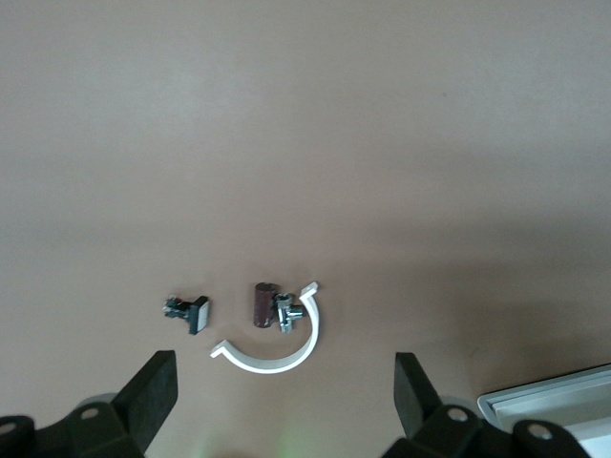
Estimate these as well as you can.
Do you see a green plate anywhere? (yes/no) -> no
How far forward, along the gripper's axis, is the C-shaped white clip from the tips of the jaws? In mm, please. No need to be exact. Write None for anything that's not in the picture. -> 396 mm
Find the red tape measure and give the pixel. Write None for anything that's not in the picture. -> None
